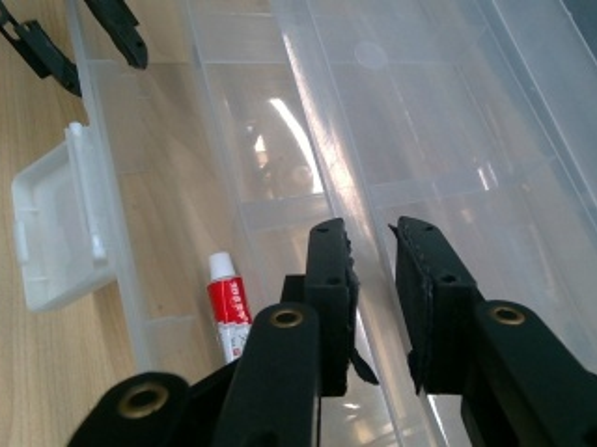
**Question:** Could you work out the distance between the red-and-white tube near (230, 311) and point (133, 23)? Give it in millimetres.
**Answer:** 166 mm

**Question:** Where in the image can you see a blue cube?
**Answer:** Not found

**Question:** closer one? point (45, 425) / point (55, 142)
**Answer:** Point (45, 425)

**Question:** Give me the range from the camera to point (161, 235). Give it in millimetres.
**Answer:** 269 mm

